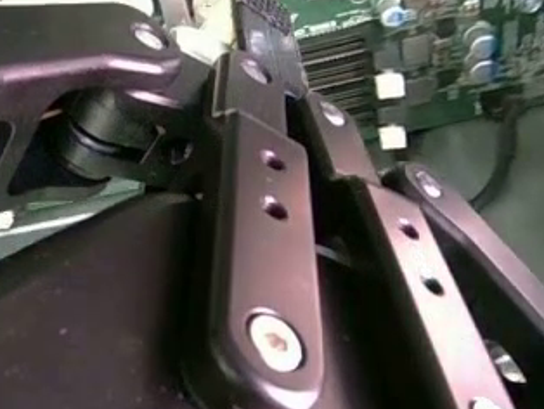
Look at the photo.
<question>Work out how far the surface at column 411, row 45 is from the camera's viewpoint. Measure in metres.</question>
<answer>0.226 metres</answer>
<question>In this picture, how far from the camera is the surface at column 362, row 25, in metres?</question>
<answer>0.224 metres</answer>
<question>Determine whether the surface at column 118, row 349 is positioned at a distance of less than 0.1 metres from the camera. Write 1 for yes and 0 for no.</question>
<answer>1</answer>
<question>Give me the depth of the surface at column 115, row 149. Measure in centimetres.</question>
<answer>10.5 centimetres</answer>
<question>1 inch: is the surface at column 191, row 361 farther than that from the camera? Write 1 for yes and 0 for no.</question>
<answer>1</answer>
